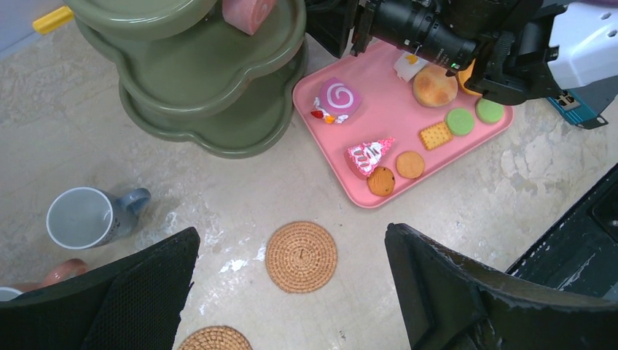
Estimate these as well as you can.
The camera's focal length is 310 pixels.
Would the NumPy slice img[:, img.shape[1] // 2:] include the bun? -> yes
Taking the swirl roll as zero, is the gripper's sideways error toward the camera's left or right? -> left
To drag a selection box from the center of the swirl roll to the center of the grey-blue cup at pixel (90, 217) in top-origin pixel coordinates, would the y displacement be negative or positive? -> positive
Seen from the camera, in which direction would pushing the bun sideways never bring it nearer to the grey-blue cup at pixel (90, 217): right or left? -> right
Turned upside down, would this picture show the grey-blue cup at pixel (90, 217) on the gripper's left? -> no
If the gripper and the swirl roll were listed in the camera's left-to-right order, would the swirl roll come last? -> yes
